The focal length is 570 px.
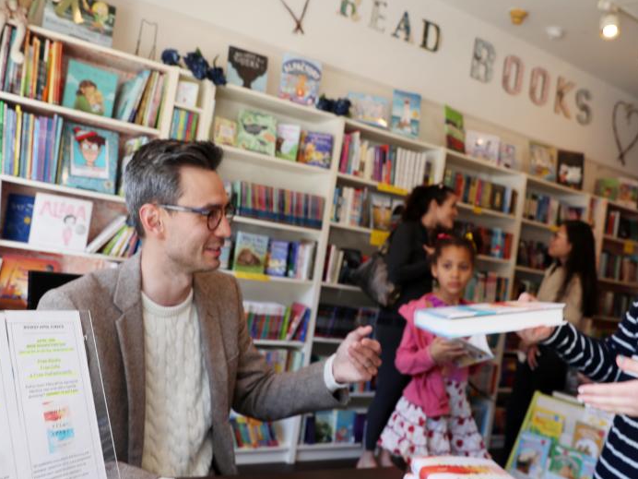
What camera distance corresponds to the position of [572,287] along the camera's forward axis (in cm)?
403

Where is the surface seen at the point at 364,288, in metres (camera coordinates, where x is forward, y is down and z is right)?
(3.73, 0.32, 0.30)

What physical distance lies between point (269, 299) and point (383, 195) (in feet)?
3.84

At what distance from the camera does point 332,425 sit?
4053mm

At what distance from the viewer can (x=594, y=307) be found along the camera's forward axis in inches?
157

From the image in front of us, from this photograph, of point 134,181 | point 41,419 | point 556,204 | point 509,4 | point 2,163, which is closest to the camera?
point 41,419

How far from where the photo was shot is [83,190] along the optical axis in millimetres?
3111

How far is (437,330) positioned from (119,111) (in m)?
2.65

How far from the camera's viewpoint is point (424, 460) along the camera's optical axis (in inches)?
45.5

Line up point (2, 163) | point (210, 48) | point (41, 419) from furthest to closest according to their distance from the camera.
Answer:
point (210, 48), point (2, 163), point (41, 419)

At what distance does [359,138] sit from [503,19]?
1886 millimetres

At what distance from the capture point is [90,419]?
0.77 metres

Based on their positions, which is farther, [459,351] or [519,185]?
[519,185]

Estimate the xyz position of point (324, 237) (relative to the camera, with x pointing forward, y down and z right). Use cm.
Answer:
(390, -1, 4)

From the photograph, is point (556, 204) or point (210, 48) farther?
point (556, 204)

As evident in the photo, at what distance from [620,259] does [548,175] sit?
1.50m

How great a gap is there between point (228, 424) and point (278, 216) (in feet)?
7.72

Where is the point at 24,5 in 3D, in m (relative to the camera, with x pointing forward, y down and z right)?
(2.96, -1.19, -1.50)

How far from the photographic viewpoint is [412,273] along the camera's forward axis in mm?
3345

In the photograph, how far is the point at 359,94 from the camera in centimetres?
425

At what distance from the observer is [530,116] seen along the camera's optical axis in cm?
532

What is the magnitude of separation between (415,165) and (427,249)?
109 cm

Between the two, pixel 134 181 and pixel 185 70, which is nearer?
pixel 134 181
